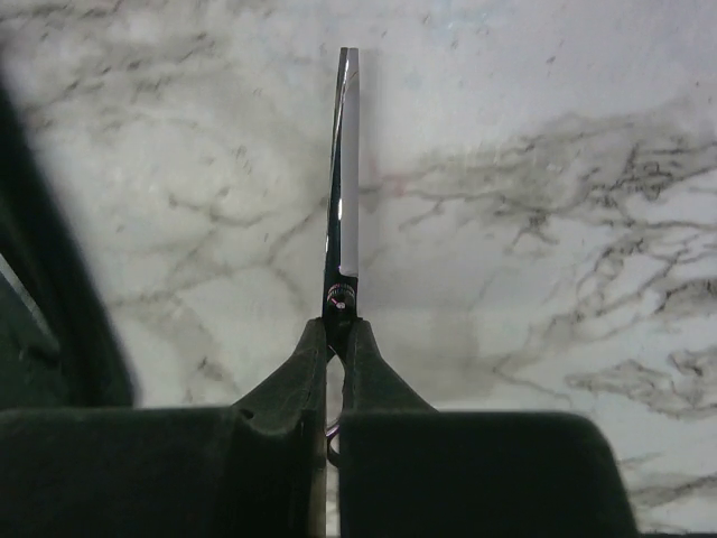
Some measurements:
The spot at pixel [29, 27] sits 4.7 in from the camera.
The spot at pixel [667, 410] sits 7.6 in from the camera.
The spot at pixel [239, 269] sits 6.2 in from the camera.
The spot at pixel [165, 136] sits 5.2 in from the camera.
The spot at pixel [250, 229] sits 5.8 in from the camera.
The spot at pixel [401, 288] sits 6.3 in from the camera.
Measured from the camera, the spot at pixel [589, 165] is 5.4 in away.
